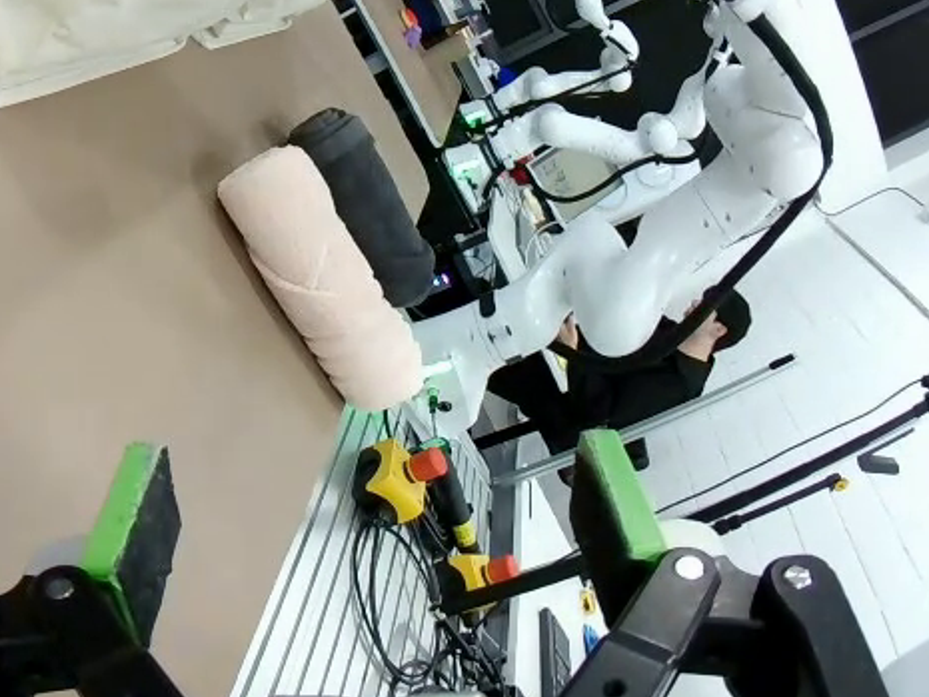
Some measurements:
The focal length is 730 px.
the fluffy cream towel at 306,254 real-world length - 9 inches
